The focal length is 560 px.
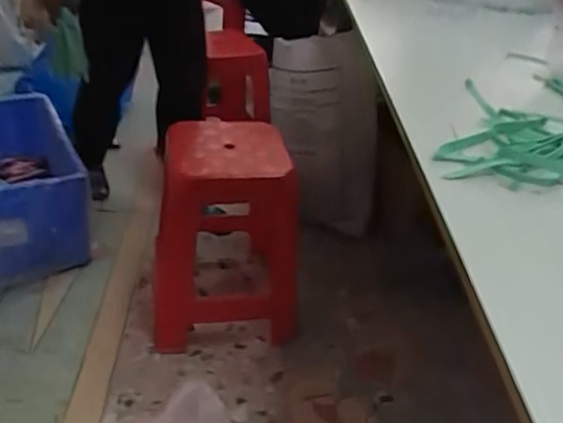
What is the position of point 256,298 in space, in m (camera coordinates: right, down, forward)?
(-0.060, 0.210, 1.337)

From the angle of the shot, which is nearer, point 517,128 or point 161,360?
point 517,128

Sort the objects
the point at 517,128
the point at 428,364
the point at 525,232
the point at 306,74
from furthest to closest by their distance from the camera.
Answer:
1. the point at 306,74
2. the point at 428,364
3. the point at 517,128
4. the point at 525,232

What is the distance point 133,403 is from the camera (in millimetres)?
1197

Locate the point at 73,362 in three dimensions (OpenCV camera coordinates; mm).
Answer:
(-484, 351, 1298)

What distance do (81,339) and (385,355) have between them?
2.480ft

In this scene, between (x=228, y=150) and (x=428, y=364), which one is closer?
(x=228, y=150)

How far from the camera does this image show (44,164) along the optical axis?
1.685 m

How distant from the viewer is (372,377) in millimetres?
1361

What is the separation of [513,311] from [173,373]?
82.6 centimetres

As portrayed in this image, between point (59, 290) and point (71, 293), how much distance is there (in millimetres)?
79

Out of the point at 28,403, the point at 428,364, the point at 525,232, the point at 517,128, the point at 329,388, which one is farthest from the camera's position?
the point at 428,364

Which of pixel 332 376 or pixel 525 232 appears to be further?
pixel 332 376

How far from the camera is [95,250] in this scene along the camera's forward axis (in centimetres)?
152.5

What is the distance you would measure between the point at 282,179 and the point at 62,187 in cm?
57.7

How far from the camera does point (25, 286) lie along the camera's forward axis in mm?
1460

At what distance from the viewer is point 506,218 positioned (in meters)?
0.641

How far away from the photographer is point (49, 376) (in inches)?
49.57

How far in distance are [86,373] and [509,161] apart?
3.426 ft

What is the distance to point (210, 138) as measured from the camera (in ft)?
4.488

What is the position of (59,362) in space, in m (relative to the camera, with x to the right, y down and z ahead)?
(-0.512, 0.348, 1.287)

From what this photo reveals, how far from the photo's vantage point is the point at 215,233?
5.570 ft

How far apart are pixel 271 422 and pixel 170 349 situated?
0.312 meters
